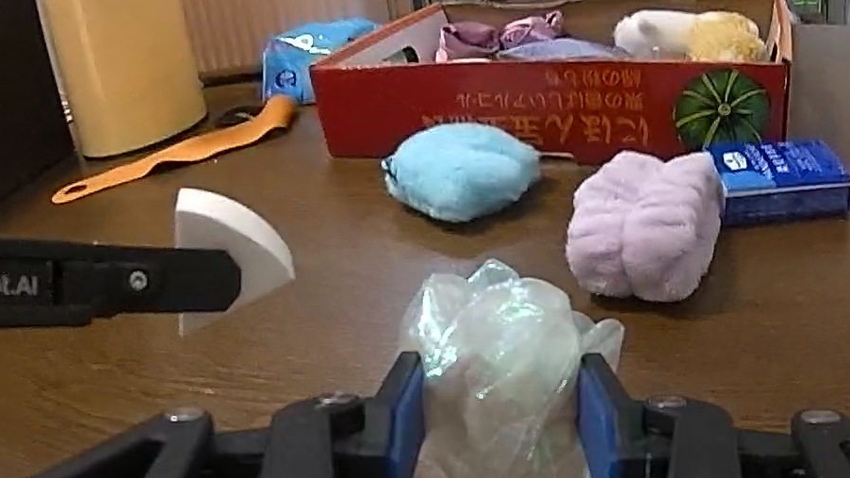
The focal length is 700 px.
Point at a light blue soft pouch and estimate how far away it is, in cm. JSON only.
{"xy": [454, 173], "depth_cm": 37.7}
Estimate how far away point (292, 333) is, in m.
0.312
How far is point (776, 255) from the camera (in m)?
0.322
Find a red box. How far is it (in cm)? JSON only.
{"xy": [580, 108], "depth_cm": 42.4}
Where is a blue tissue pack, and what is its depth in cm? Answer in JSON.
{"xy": [779, 181], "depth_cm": 34.2}
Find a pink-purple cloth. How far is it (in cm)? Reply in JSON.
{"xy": [643, 232], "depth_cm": 28.5}
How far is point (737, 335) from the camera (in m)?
0.273
